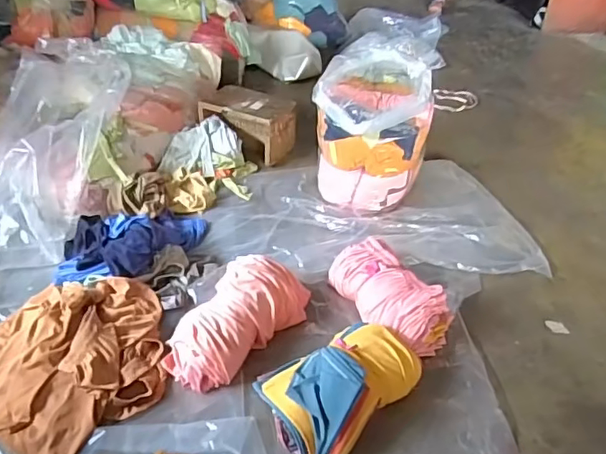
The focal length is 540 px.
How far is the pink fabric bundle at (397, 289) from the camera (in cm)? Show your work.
Endpoints: (335, 258), (445, 342)
Real size: about 35.2 cm
Size in pixels = sqrt((445 - 335)^2 + (342 - 258)^2) = 138 px
Distance = focal length * real size / size in pixels = 540 * 35.2 / 138 = 137.7 cm
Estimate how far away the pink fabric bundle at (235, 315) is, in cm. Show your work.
Endpoints: (176, 380), (288, 268)
Real size: about 37.9 cm
Size in pixels = sqrt((288 - 176)^2 + (380 - 268)^2) = 158 px
Distance = focal length * real size / size in pixels = 540 * 37.9 / 158 = 129.5 cm
